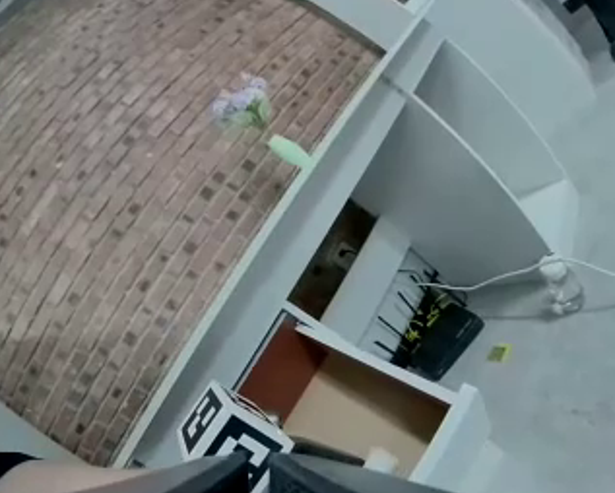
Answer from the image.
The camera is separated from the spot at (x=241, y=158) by 43.0 inches.
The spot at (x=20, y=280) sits 28.2 inches from the camera.
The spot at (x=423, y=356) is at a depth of 38.0 inches.
